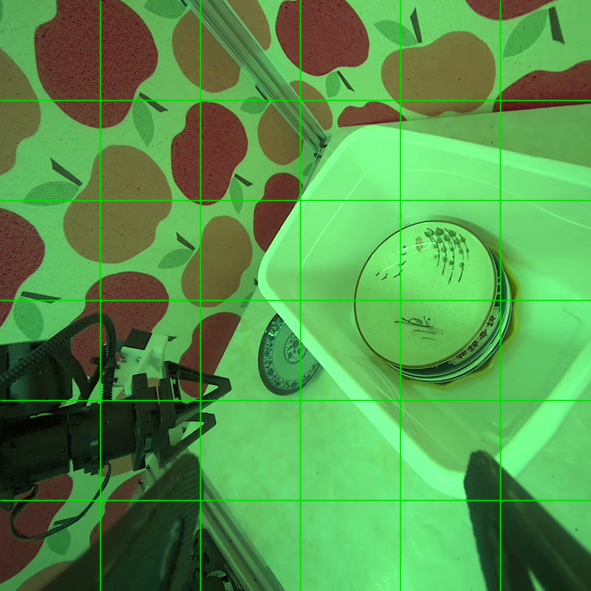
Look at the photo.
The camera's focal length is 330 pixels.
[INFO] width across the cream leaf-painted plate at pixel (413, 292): 18 centimetres
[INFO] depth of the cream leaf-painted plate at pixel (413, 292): 43 centimetres
